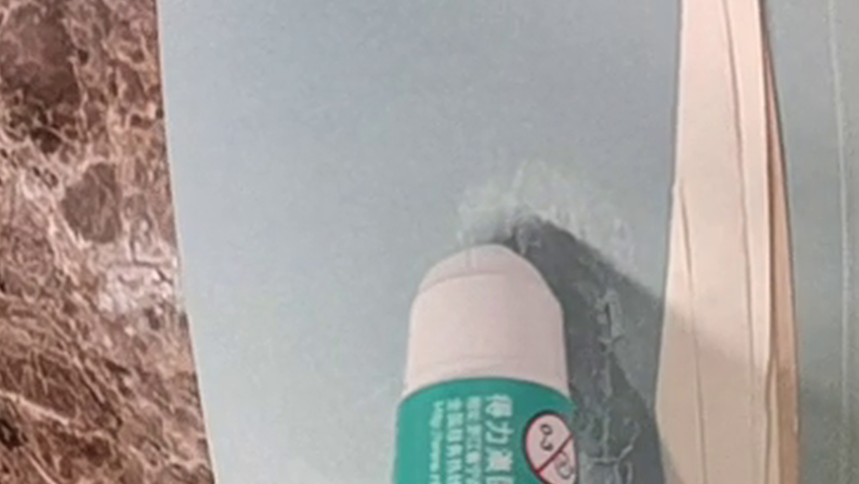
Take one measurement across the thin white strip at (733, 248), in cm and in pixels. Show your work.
Real size ≈ 1.7 cm
Endpoints: (668, 251), (786, 247)
Apparent size = √((786 - 668)² + (251 - 247)²) = 118 px
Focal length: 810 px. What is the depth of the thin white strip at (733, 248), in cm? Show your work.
Distance from the camera = focal length · real size / apparent size = 810 · 1.7 / 118 = 11.7 cm
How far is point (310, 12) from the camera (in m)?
0.12
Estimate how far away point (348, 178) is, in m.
0.12
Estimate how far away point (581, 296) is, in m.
0.12
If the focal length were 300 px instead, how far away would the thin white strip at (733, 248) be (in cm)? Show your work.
Distance from the camera = focal length · real size / apparent size = 300 · 1.7 / 118 = 4.3 cm
